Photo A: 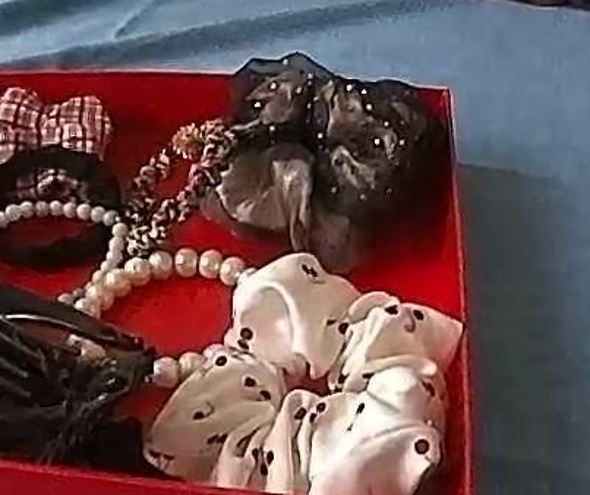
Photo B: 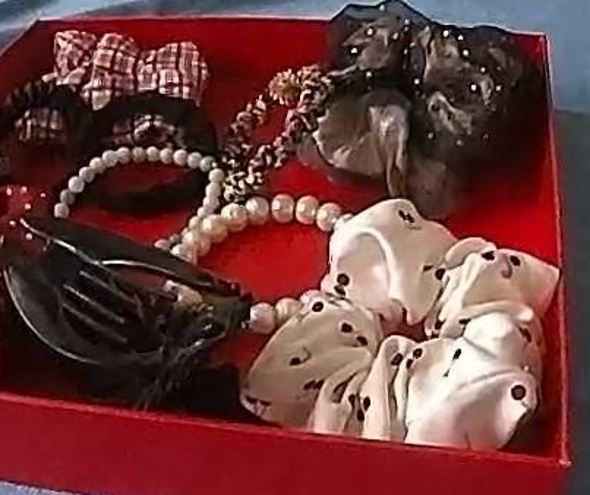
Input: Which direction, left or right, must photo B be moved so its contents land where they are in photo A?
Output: left
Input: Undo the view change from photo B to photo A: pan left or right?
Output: left
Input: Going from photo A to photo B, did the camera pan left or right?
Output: left
